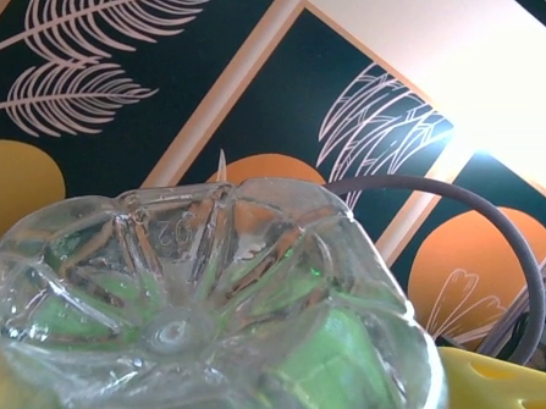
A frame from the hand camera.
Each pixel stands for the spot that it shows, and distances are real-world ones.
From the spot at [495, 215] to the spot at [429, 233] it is 395 mm.
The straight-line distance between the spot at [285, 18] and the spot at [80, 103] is 327 mm.
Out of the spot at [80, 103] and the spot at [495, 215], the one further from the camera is the spot at [80, 103].
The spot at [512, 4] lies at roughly 752 mm from the camera.
